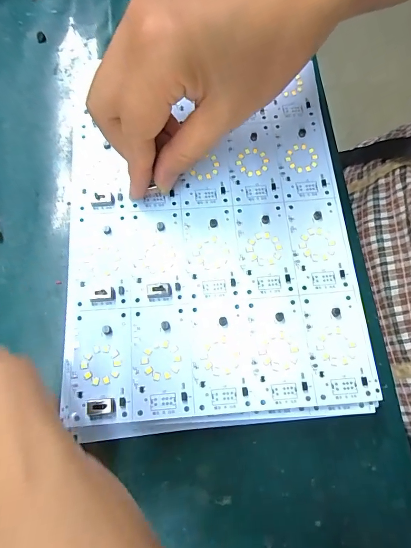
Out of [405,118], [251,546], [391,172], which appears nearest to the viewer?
[251,546]

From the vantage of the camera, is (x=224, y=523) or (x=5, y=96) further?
(x=5, y=96)

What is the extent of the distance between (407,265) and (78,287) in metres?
0.208

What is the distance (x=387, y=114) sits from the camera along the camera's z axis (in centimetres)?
143.0

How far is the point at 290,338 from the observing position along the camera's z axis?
200mm

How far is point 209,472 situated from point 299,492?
50 mm

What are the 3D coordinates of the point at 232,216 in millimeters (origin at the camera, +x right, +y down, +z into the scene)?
(16, -35, 222)

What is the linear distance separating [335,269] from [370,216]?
80mm

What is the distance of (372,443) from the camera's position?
8.21 inches

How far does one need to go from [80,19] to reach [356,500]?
392 millimetres

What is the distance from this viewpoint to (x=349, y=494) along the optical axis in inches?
7.85

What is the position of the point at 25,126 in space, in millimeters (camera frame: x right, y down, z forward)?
(-131, -107, 261)

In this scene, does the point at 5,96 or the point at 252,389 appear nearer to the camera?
the point at 252,389

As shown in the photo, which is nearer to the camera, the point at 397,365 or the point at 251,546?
the point at 251,546

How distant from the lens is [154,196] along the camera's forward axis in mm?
224

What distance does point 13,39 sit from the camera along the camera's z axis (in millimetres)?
287

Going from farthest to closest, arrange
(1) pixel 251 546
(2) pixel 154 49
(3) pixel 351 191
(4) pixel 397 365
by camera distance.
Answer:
(3) pixel 351 191 > (4) pixel 397 365 > (1) pixel 251 546 > (2) pixel 154 49

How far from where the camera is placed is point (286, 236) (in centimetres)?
21.8

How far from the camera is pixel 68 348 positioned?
19.6 centimetres

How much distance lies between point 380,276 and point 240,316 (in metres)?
0.112

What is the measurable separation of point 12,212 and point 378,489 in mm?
283

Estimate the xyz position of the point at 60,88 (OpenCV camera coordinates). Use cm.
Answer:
(-11.0, -14.1, 27.4)

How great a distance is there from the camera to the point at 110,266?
8.27 inches
